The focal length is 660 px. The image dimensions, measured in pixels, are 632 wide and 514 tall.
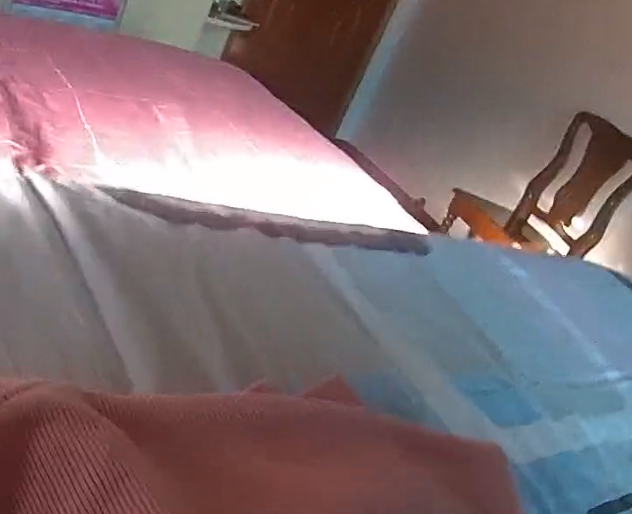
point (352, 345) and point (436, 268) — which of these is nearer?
point (352, 345)

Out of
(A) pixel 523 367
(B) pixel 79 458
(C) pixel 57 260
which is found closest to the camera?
(B) pixel 79 458

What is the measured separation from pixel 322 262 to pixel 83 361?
0.162 meters

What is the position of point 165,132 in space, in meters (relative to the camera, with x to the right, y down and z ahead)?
(-0.242, -0.213, 1.065)

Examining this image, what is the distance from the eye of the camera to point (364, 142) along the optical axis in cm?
349.6

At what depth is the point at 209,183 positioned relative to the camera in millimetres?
956

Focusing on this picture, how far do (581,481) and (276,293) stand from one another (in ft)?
0.564

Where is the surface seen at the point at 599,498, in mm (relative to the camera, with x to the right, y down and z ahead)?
(142, 106, 281)

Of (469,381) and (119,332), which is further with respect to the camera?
(469,381)

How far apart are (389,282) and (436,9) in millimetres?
3128

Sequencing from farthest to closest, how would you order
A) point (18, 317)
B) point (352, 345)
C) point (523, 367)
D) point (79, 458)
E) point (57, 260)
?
point (523, 367), point (352, 345), point (57, 260), point (18, 317), point (79, 458)

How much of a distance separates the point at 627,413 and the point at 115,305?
1.069ft

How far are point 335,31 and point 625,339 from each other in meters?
2.915

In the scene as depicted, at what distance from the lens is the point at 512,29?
2823 mm

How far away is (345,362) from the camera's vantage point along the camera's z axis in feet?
0.891

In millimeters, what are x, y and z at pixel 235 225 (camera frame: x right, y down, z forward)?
(-40, -16, 326)

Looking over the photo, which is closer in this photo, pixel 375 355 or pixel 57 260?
pixel 57 260

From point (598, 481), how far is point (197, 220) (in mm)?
236

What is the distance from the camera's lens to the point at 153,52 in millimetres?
1593

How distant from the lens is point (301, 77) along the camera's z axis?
10.556 ft

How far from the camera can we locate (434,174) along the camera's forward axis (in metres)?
3.129

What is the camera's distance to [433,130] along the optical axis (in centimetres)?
314.3

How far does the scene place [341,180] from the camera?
1273 millimetres
